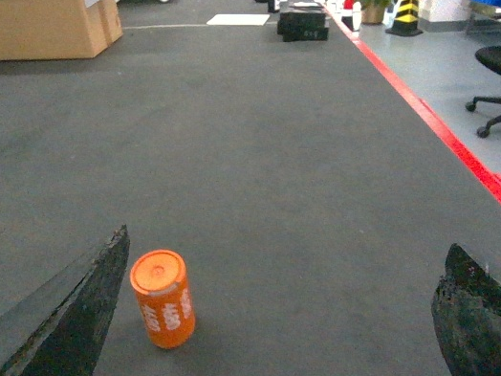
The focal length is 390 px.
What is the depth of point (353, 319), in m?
0.368
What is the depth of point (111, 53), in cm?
116.2
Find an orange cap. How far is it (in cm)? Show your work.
Location: (158, 270)
Edge pixels: (132, 285), (181, 260)
Span in the image = √((181 − 132)² + (285 − 260)²) = 55 px
Real span ≈ 4.4 cm
Depth = focal length × real span / span in the image = 390 × 4.4 / 55 = 31.2 cm
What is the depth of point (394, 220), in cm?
48.4
